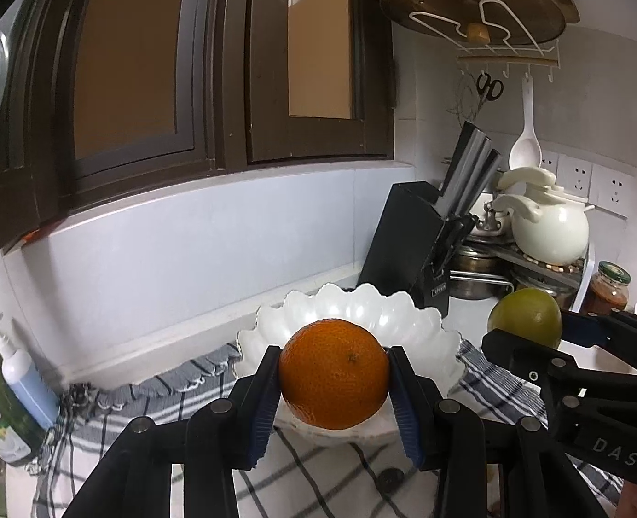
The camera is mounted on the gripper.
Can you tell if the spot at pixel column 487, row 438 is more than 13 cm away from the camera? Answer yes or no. No
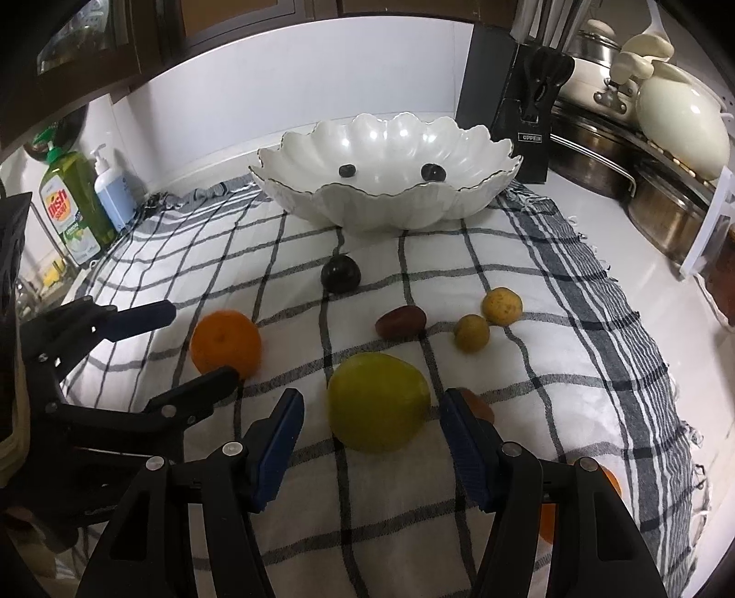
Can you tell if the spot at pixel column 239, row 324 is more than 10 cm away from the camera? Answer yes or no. Yes
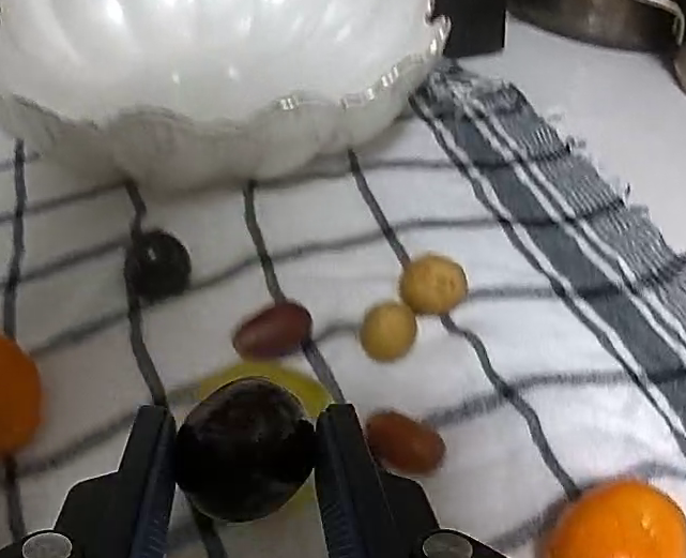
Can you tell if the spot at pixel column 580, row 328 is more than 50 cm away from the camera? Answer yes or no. No
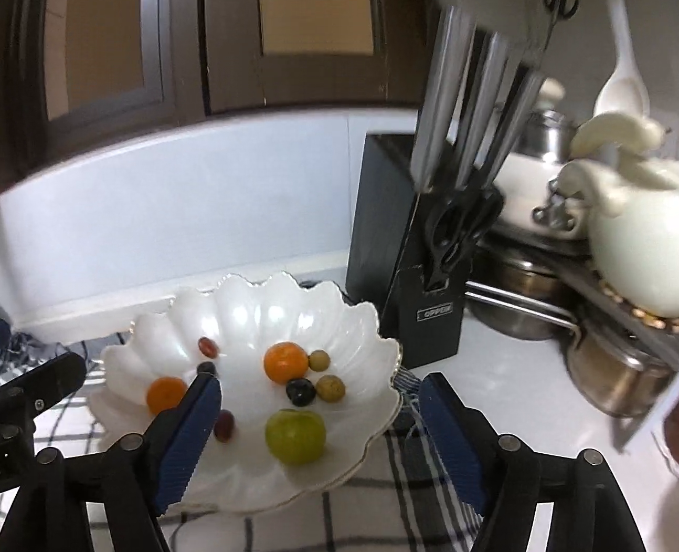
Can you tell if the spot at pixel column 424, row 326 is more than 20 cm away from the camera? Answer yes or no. Yes
